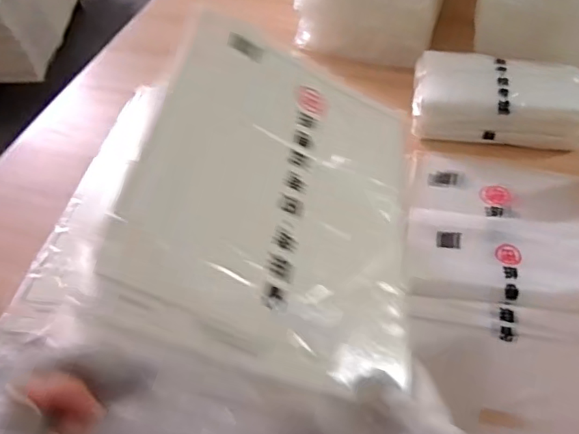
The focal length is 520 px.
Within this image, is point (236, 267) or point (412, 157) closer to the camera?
point (236, 267)

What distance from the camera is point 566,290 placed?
0.664m

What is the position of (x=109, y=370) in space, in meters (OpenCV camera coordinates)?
(-0.095, 0.082, 0.298)

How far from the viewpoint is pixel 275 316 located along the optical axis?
1.337ft

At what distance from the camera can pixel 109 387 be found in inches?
11.63

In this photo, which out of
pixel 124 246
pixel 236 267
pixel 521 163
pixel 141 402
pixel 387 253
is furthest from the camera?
pixel 521 163

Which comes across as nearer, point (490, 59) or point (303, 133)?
point (303, 133)

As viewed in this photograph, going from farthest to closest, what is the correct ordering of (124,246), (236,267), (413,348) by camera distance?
(413,348) > (236,267) > (124,246)

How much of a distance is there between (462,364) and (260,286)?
0.348 meters

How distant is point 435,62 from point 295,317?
669 mm

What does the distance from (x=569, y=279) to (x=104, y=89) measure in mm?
946

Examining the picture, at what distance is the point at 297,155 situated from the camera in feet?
1.710

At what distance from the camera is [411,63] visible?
0.993 metres

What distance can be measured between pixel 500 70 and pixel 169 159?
0.686 m

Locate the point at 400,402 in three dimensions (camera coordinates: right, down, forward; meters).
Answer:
(0.086, 0.141, 0.391)

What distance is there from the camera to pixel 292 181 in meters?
0.501

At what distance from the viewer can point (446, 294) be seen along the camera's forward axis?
68.2 centimetres

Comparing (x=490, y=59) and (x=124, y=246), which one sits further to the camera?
(x=490, y=59)

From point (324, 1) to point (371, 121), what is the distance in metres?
0.520

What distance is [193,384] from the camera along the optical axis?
32.2cm

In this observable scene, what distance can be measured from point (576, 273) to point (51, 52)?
224.0 cm

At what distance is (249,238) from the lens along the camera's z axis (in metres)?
0.435

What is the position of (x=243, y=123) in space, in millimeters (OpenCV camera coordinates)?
(-40, -87, 496)
